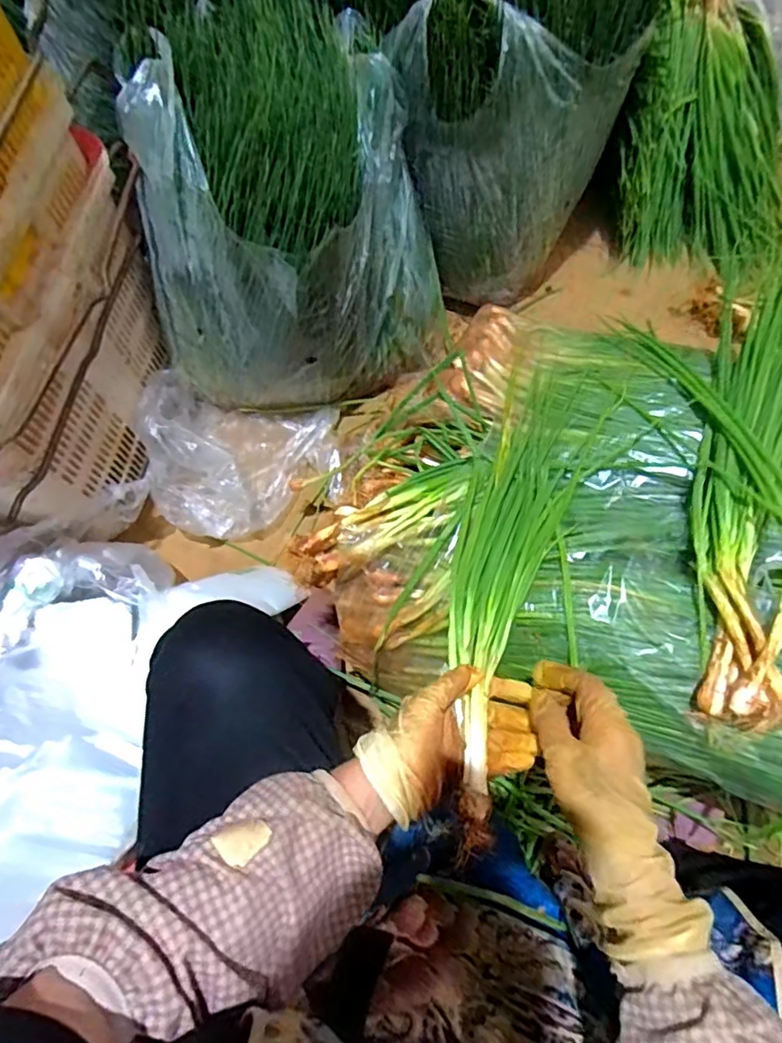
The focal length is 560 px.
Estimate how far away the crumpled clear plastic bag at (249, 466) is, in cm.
85.3
